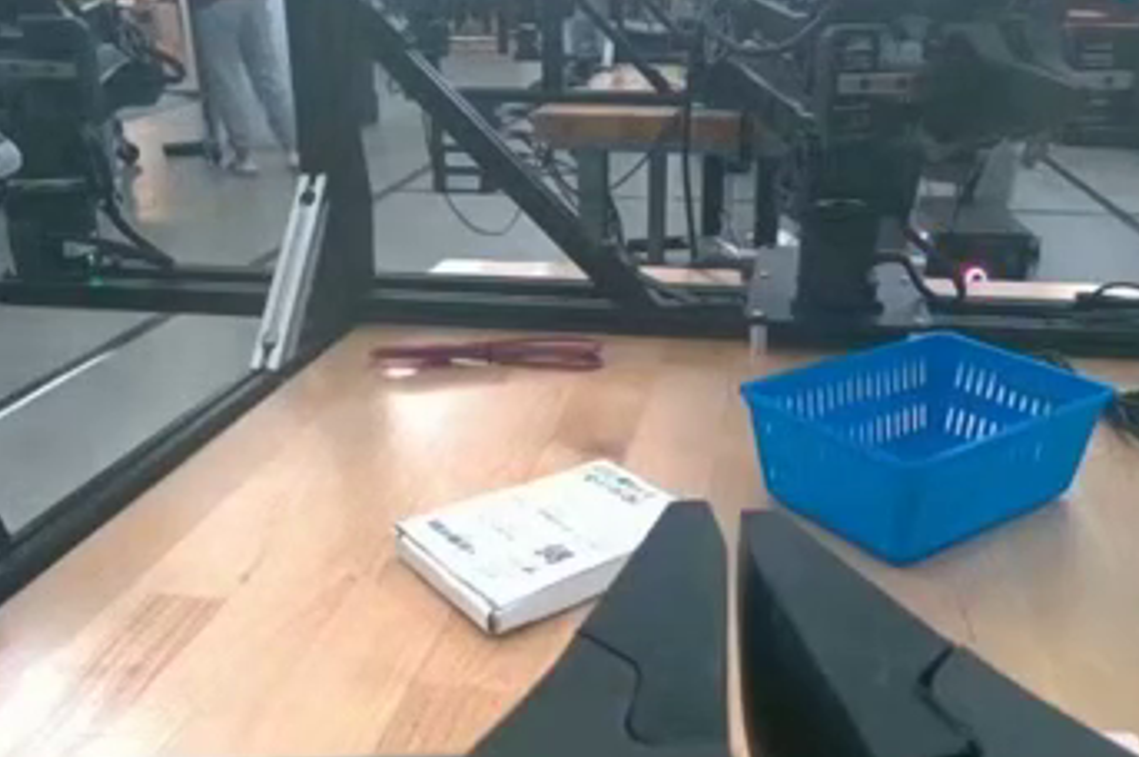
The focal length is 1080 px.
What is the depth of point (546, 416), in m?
0.63
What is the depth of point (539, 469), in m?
0.56
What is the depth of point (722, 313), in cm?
76.5
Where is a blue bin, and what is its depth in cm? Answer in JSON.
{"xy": [884, 410], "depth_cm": 58.1}
